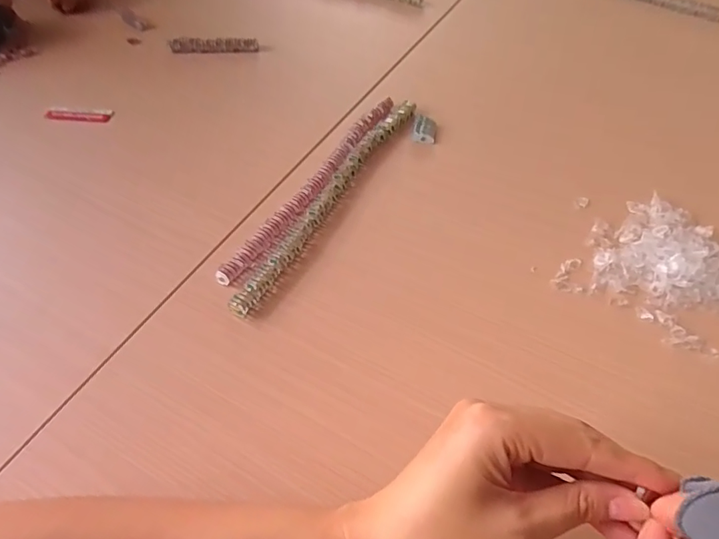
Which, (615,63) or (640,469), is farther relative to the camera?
(615,63)

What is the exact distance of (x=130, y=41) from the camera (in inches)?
24.16

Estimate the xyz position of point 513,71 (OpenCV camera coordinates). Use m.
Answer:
(0.204, -0.264, 0.650)

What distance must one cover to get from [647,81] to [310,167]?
0.474 meters

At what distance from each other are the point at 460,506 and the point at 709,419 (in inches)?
7.95

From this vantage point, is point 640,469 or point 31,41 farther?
point 31,41

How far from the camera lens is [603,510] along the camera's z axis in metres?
0.210

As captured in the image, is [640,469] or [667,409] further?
[667,409]

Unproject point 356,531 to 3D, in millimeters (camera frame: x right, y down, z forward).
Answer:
(-2, 114, 212)

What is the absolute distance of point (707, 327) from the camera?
0.344 m

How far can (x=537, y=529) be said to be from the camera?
0.202 m

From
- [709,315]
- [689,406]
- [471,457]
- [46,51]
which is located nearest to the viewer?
[471,457]

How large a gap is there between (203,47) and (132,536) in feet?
1.796

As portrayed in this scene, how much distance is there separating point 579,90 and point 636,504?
0.587 meters

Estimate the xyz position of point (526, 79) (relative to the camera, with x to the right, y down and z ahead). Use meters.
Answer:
(0.222, -0.254, 0.652)

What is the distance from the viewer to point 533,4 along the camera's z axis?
2.098 ft

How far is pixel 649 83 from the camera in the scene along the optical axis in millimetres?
634

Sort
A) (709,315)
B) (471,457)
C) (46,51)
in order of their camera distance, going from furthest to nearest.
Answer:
1. (46,51)
2. (709,315)
3. (471,457)

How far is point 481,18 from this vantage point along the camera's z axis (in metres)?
0.634

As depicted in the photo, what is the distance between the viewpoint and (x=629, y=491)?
0.212 meters

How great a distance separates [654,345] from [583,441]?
169mm

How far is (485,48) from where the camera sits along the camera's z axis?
25.22 inches

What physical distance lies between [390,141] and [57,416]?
1.173 ft
